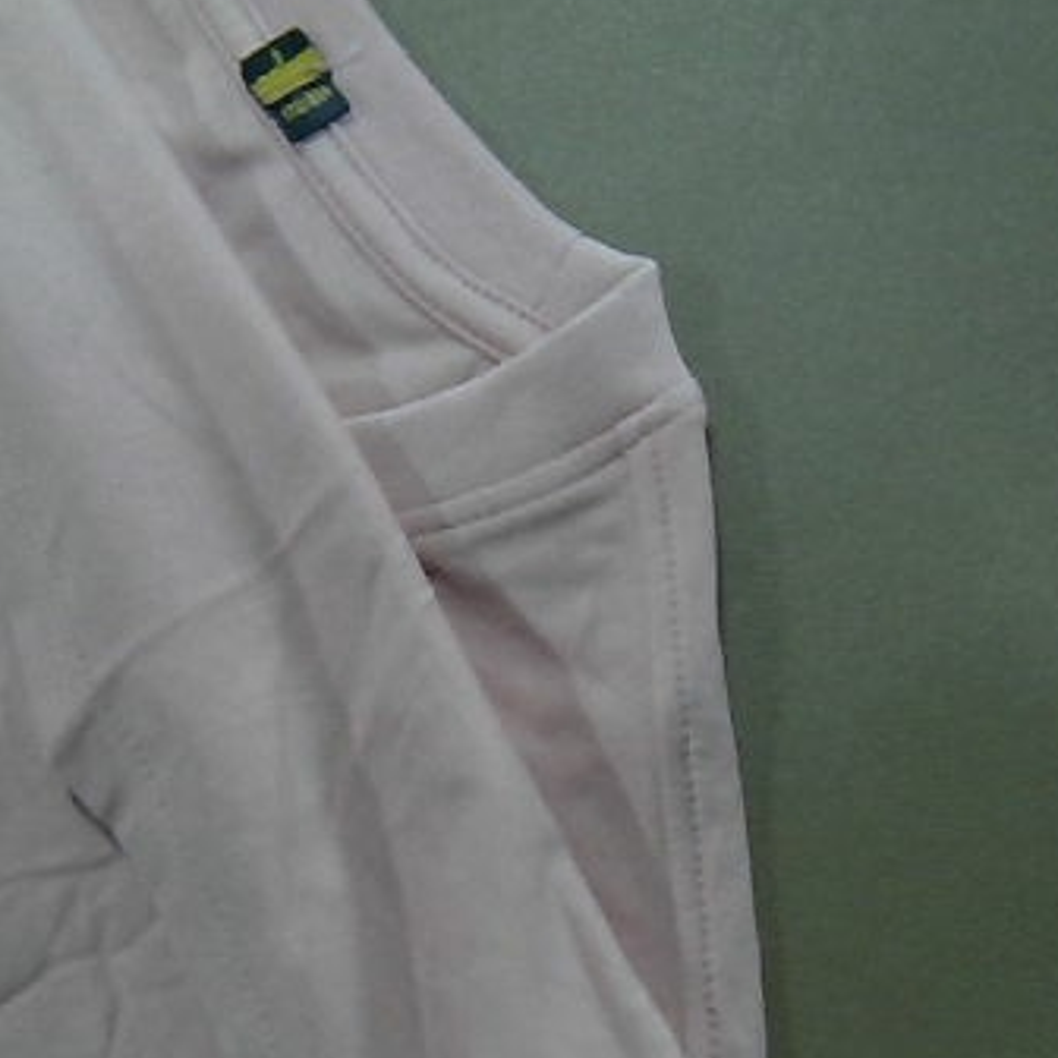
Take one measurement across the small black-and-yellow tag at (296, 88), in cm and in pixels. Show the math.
Real size ≈ 1.6 cm
Opposite edges: (268, 45), (321, 128)
Size in pixels = sqrt((321 - 268)^2 + (128 - 45)^2) = 98 px
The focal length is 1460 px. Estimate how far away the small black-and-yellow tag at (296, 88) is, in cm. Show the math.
Distance = focal length * real size / size in pixels = 1460 * 1.6 / 98 = 23.8 cm
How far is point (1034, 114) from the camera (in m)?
0.21
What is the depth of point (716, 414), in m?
0.21
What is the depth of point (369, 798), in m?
0.20
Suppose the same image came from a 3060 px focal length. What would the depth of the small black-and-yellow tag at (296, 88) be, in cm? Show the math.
Distance = focal length * real size / size in pixels = 3060 * 1.6 / 98 = 50.0 cm
